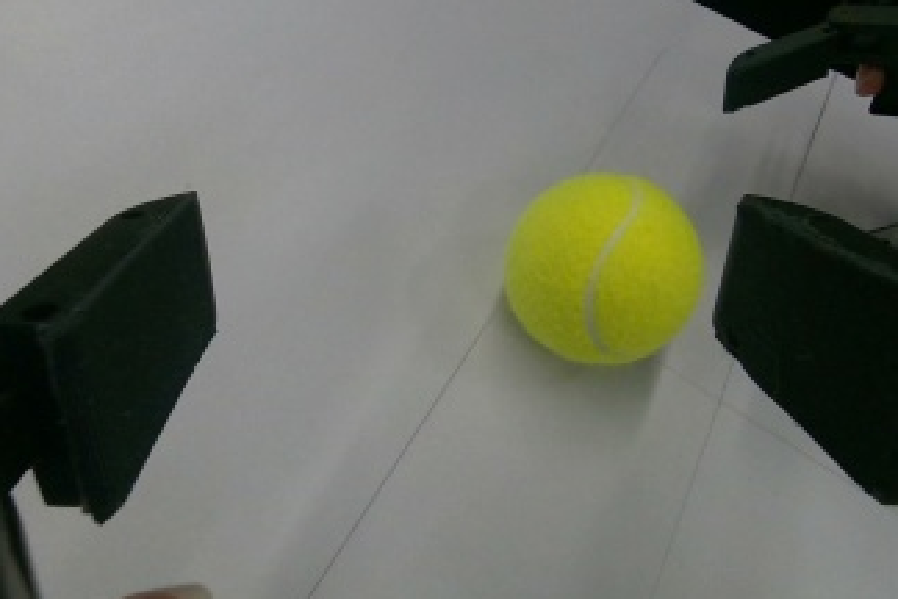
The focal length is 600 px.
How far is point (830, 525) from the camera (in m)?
0.217
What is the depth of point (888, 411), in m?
0.069
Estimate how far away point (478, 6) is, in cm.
33.6
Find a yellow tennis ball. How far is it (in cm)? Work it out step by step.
Position in the image: (605, 267)
Edges: (508, 267), (702, 267)
Apparent size = 702 - 508 = 194 px
Real size: about 6.2 cm
Distance = focal length * real size / apparent size = 600 * 6.2 / 194 = 19.2 cm
